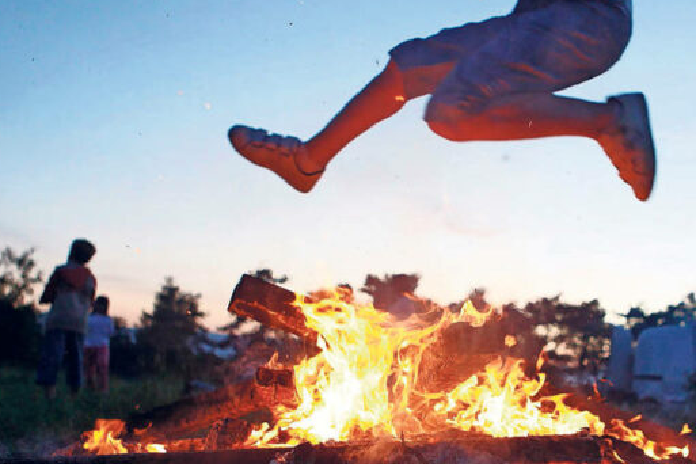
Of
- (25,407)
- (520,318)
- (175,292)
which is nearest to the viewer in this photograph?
(520,318)

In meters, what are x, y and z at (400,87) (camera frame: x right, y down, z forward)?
(0.22, -0.61, 2.89)

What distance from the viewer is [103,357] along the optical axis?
34.0ft

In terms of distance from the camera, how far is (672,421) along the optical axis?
8080mm

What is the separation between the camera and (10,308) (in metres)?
13.4

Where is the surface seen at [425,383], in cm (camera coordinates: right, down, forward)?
(46, 90, 408)

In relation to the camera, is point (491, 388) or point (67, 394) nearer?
point (491, 388)

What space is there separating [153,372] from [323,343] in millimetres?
9633

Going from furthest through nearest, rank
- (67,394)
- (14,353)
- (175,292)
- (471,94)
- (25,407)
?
(175,292) → (14,353) → (67,394) → (25,407) → (471,94)

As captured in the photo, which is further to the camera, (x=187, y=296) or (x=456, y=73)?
(x=187, y=296)

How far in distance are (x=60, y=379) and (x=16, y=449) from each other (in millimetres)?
6539

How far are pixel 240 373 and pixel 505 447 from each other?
482 cm

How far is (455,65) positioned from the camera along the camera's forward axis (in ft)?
9.13

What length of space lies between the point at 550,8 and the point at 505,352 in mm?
2239

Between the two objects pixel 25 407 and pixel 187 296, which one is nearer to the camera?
pixel 25 407

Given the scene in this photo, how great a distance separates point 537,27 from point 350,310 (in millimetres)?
2058

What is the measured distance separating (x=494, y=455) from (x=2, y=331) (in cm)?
1225

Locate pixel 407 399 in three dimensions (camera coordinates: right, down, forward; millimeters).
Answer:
(348, 977, 4010)

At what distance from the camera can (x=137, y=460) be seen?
9.48ft

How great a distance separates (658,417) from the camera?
26.9 ft

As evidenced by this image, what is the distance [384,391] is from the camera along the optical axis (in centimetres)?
397

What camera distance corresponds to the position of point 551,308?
7.17 m

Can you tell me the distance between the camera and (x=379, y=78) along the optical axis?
2.91 meters
